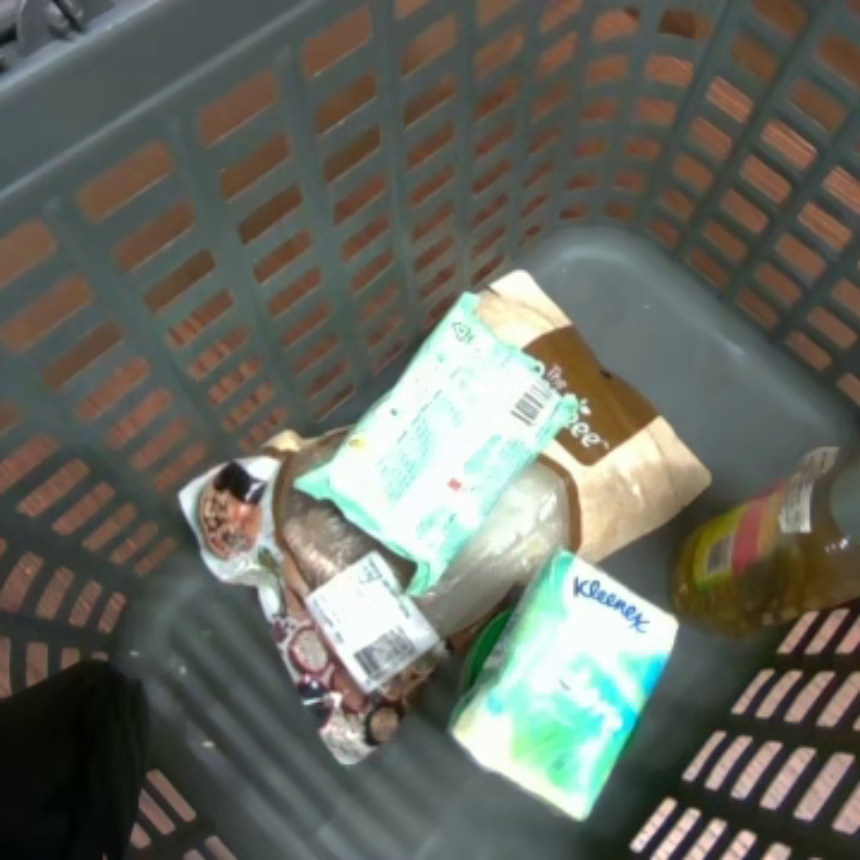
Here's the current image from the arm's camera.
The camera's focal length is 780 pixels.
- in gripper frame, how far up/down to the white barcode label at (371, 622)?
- down: 5.8 inches
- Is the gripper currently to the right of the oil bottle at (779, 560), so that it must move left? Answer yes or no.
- no
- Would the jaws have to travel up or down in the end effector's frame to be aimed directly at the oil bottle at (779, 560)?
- down
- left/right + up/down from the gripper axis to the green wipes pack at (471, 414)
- left: 0.6 inches / down: 3.0 inches
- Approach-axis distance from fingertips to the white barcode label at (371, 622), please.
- 7.6 inches
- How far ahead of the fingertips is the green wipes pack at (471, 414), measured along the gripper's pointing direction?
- 9.8 inches
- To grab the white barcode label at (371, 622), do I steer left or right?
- left
